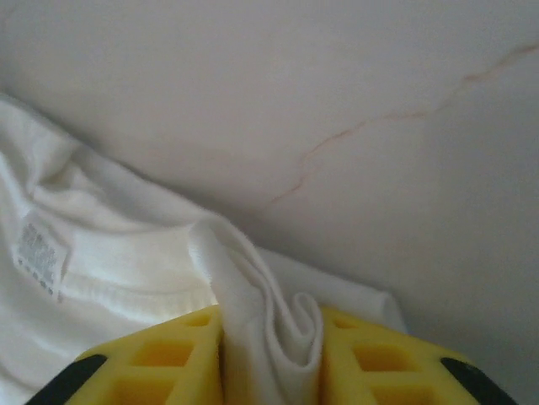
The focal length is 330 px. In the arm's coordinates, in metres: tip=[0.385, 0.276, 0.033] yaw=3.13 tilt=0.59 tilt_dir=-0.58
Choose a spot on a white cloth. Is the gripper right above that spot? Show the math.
White cloth: at (150, 257)
Spot straight below the gripper: (272, 321)
Gap right in the image ≈ -0.045 m
Gap up in the image ≈ 0.011 m
Image right, in the arm's axes = (cos(yaw), sin(yaw)) = (cos(3.13), sin(3.13)) = (-1.000, 0.012)
Image up, in the arm's axes = (-sin(yaw), cos(yaw)) = (-0.012, -1.000)
Move = gap right · image right + gap up · image up = -0.045 · (-1.000, 0.012) + 0.011 · (-0.012, -1.000) = (0.045, -0.012) m
Goal = tip + move = (0.385, 0.276) + (0.045, -0.012) = (0.430, 0.264) m
Distance to move = √(0.045² + (-0.012)²) = 0.047 m
Lined up (within 0.02 m)? 0.047 ≥ 0.02, so no
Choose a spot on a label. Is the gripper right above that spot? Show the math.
Label: at (40, 256)
Spot straight below the gripper: (272, 321)
Gap right in the image ≈ -0.105 m
Gap up in the image ≈ 0.003 m
Image right, in the arm's axes = (cos(yaw), sin(yaw)) = (cos(3.13), sin(3.13)) = (-1.000, 0.012)
Image up, in the arm's axes = (-sin(yaw), cos(yaw)) = (-0.012, -1.000)
Move = gap right · image right + gap up · image up = -0.105 · (-1.000, 0.012) + 0.003 · (-0.012, -1.000) = (0.105, -0.004) m
Goal = tip + move = (0.385, 0.276) + (0.105, -0.004) = (0.490, 0.272) m
Distance to move = √(0.105² + (-0.004)²) = 0.105 m
Lined up (within 0.02 m)? 0.105 ≥ 0.02, so no
